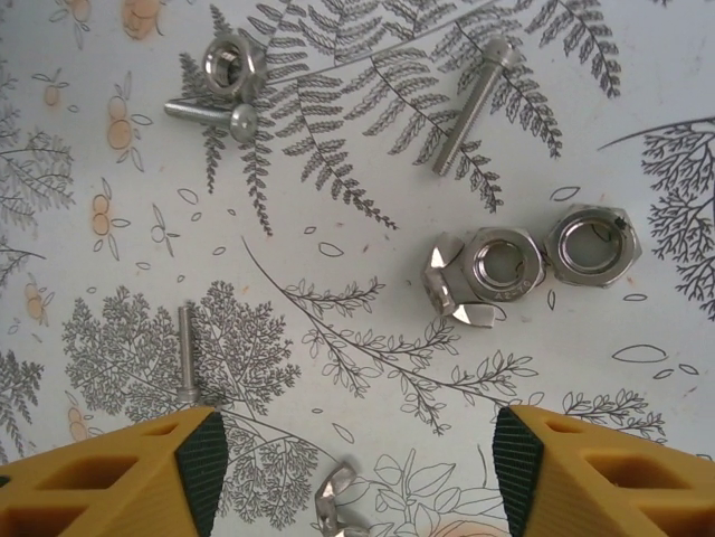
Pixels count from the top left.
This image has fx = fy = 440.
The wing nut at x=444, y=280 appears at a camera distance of 0.11 meters.
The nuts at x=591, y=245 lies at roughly 0.10 meters from the camera.
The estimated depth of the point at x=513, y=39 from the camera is 0.11 meters.
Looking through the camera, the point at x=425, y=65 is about 0.12 meters away.
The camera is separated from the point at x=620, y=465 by 0.07 meters.
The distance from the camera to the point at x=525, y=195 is 0.11 meters.
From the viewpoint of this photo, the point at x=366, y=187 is 0.13 meters away.
